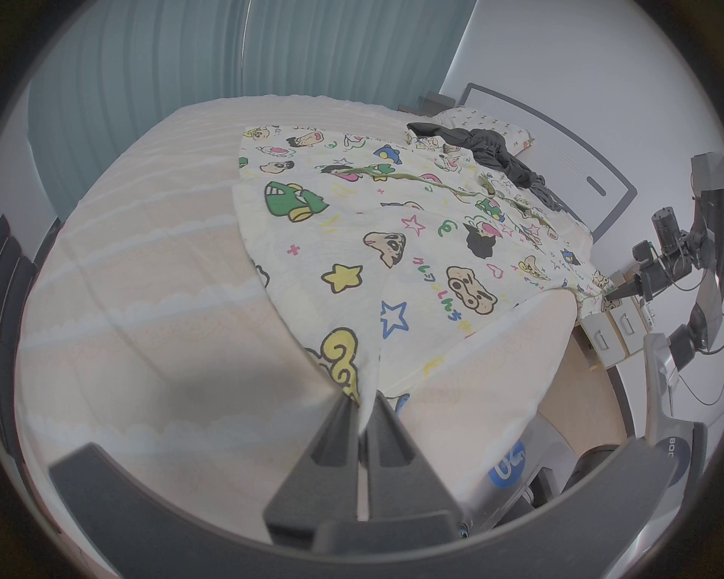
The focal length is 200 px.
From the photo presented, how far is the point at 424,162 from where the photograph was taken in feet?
0.95

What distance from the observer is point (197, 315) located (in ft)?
0.29

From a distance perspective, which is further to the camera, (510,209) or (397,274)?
(510,209)

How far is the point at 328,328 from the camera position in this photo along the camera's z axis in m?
0.09

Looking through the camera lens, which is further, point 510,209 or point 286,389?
point 510,209

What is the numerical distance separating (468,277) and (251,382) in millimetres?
161

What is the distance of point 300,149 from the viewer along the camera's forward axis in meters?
0.24

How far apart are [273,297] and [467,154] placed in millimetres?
538

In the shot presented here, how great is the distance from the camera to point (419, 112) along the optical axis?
1.26 m

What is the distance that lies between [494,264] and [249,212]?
22.4 cm

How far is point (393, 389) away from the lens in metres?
0.09

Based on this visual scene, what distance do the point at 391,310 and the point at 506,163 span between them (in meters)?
0.78

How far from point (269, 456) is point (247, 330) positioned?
62 mm

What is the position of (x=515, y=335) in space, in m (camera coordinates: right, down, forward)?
(0.127, 0.038, 0.132)

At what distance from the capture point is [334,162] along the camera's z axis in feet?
0.75

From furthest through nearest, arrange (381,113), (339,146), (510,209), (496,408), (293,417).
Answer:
(381,113) → (510,209) → (339,146) → (496,408) → (293,417)

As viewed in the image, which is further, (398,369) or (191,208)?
(191,208)

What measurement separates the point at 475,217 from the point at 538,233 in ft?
0.64

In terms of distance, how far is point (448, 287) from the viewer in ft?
0.43

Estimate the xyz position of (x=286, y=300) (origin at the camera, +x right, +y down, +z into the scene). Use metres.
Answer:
(-0.040, 0.006, 0.101)

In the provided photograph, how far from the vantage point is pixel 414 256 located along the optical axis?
140 millimetres

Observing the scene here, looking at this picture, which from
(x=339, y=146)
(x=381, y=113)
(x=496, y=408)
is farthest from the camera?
(x=381, y=113)

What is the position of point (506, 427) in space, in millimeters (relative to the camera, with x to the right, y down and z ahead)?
(94, 90, 90)
